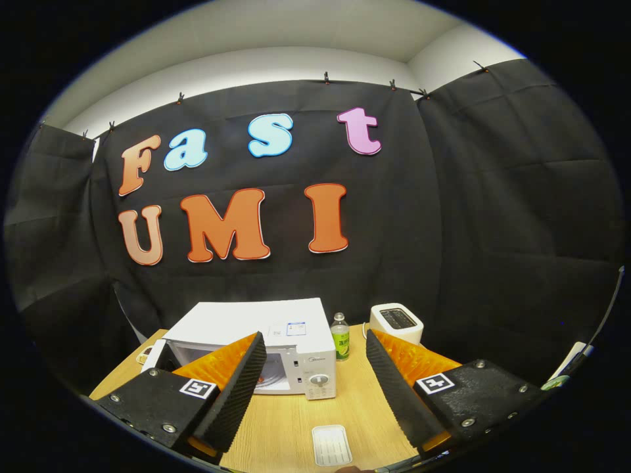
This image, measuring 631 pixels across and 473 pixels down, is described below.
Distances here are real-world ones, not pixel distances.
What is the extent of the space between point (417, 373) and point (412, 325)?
0.579 meters

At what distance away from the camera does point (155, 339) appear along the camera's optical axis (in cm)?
65.5

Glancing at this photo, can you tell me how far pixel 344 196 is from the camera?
2.748 feet

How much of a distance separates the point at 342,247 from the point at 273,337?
520 millimetres

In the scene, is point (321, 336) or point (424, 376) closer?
point (424, 376)

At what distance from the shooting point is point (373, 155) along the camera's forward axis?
0.836 meters

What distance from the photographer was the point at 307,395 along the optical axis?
0.385 m

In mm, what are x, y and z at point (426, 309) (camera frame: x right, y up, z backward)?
(582, -426, -919)

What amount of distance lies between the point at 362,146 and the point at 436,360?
3.002ft

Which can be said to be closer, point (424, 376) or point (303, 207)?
point (424, 376)

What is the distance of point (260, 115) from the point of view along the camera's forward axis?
756mm

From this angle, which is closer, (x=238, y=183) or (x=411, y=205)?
(x=238, y=183)

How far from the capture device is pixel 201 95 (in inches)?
27.96

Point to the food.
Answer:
[261, 380]

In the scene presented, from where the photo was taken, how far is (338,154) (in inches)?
32.22

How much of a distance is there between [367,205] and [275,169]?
1.339 ft

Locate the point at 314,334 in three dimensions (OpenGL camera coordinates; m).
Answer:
(-0.001, -0.255, -0.436)

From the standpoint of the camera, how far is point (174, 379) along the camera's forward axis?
5.9cm
